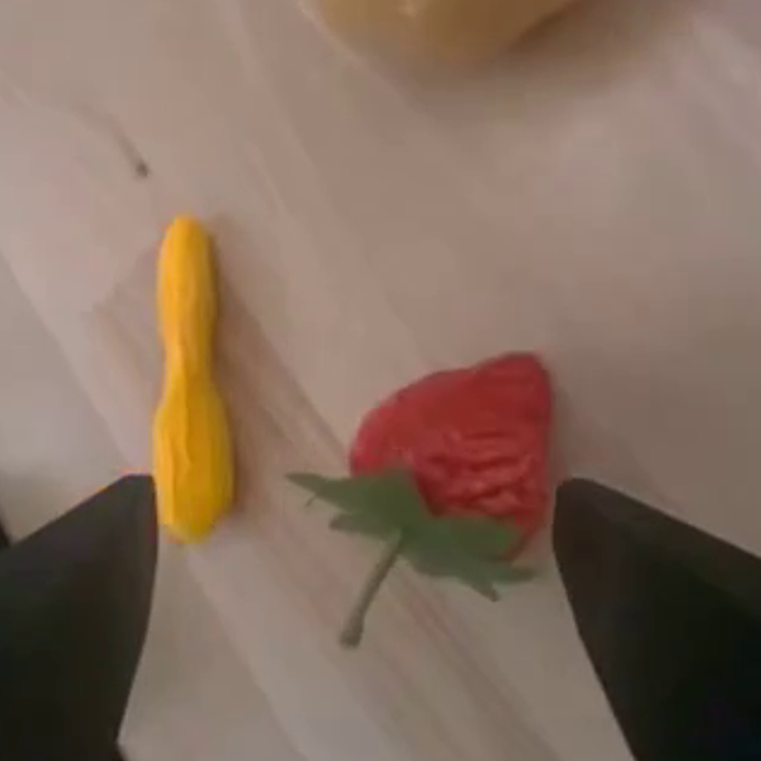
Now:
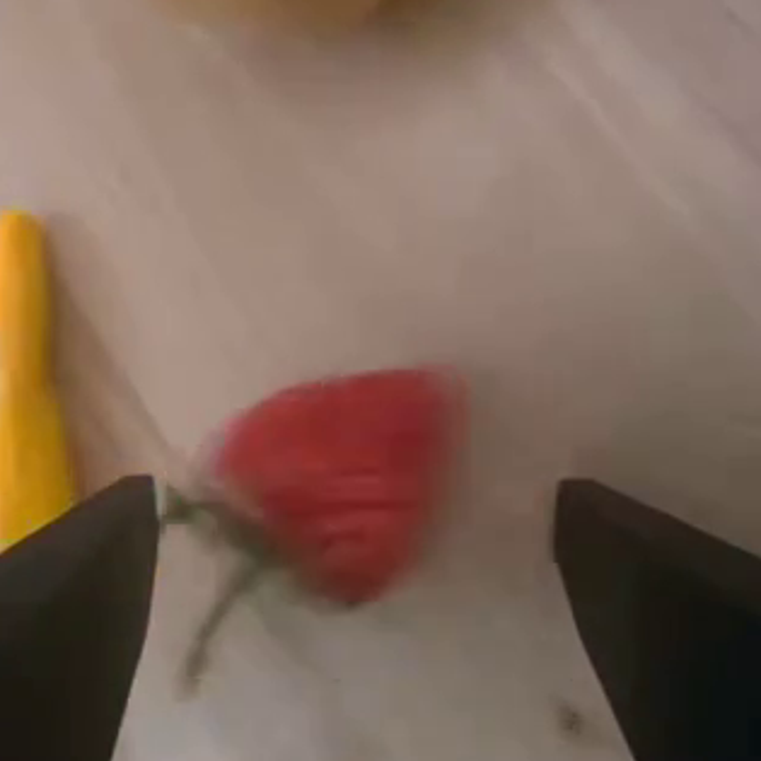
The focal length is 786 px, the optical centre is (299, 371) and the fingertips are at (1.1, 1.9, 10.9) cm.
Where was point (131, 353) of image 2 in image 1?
[289, 344]
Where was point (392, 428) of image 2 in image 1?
[512, 408]
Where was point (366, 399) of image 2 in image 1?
[488, 382]
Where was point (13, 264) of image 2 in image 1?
[183, 267]
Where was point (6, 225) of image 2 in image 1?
[177, 232]
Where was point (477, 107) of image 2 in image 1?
[616, 119]
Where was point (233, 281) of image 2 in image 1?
[386, 277]
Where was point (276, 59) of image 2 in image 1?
[427, 85]
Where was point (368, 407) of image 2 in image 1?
[490, 389]
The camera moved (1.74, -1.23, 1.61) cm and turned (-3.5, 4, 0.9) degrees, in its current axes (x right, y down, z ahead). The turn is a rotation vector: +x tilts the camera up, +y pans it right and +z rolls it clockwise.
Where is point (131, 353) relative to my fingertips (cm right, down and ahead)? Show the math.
Same point in image 1: (289, 344)
Lens distortion: small
Without the rotation = (289, 344) rotated by (3.5, -4, -0.9) degrees = (233, 296)
Parallax in x = 233 - 131 = 102 px
Pixels from centre = 233 - 299 = -66 px
Depth = (focal length * move right - pixels from centre * move ahead) / parallax = (786 * 1.74 - (-66) * 1.61) / 102 = (1367.64 - (-106.26)) / 102 = 1473.9 / 102 = 14.5 cm
Right of the camera = (x - centre x) * depth / focal length = (131 - 299) * 14.5 / 786 = -3.1 cm
Down from the camera = (y - centre y) * depth / focal length = (353 - 371) * 14.5 / 786 = -0.3 cm
Offset = (right, down, depth) - fingertips = (-3.1, -0.3, 14.5) - (1.1, 1.9, 10.9) = (-4.2, -2.2, 3.6) cm
Between the fingers? no
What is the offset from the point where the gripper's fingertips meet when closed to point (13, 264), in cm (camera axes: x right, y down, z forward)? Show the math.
Same point in image 1: (183, 267)
Lens distortion: small
Without the rotation = (183, 267) rotated by (3.5, -4, -0.9) degrees = (123, 218)
Parallax in x = 123 - 13 = 110 px
Pixels from centre = 123 - 299 = -176 px
Depth = (focal length * move right - pixels from centre * move ahead) / parallax = (786 * 1.74 - (-176) * 1.61) / 110 = (1367.64 - (-283.36)) / 110 = 1651 / 110 = 15.0 cm
Right of the camera = (x - centre x) * depth / focal length = (13 - 299) * 15.0 / 786 = -5.5 cm
Down from the camera = (y - centre y) * depth / focal length = (264 - 371) * 15.0 / 786 = -2.0 cm
Offset = (right, down, depth) - fingertips = (-5.5, -2.0, 15.0) - (1.1, 1.9, 10.9) = (-6.6, -3.9, 4.1) cm
Between the fingers? no
